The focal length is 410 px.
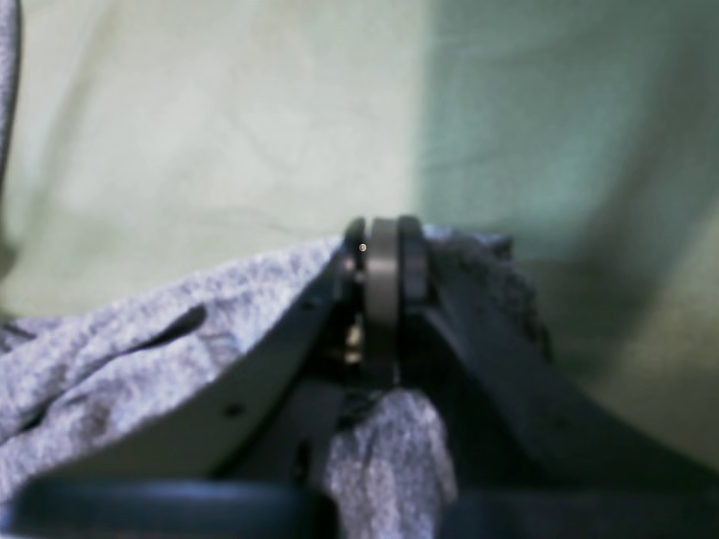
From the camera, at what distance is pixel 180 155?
0.198 metres

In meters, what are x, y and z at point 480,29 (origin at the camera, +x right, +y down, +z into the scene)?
(0.048, -0.096, 0.160)

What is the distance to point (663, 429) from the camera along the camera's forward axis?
0.378 ft

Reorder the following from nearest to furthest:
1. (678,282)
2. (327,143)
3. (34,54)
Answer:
(678,282), (327,143), (34,54)

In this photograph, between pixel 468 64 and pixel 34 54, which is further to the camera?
pixel 34 54

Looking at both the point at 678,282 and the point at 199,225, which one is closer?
the point at 678,282

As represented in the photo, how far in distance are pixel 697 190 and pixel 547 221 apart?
0.157 ft

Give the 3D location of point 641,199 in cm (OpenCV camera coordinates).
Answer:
(9.5, -2.4, 13.1)

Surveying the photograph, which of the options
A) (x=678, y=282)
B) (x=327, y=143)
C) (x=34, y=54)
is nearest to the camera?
(x=678, y=282)

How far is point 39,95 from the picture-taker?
0.242m

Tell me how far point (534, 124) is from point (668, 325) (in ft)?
0.270

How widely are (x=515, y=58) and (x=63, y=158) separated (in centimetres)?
22.7

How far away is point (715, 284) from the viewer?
119mm

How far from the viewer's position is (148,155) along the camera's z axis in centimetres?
20.5

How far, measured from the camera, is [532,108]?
5.84 inches

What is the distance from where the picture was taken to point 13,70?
25.3 centimetres

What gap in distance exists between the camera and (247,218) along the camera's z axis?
0.595 ft

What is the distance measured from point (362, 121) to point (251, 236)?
67 mm

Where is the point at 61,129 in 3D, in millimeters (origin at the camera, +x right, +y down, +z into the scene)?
(-157, -75, 230)

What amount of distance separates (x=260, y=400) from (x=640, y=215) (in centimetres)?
13.4

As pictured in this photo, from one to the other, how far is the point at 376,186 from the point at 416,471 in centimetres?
10.3

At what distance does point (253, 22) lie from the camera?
0.649 feet
